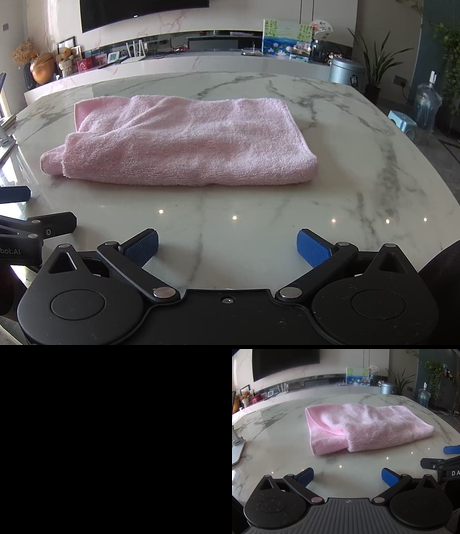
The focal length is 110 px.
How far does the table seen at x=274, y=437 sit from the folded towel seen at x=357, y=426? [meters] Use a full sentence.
Measured in 3D, the distance from the folded towel seen at x=357, y=426 to the table seen at x=274, y=437 is 0.212 m.
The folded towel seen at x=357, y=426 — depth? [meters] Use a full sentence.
From the viewpoint of this photo, the folded towel seen at x=357, y=426 is 0.179 m away.
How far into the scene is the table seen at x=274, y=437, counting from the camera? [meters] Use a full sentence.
Judging by eye, the table seen at x=274, y=437 is 0.229 m from the camera.
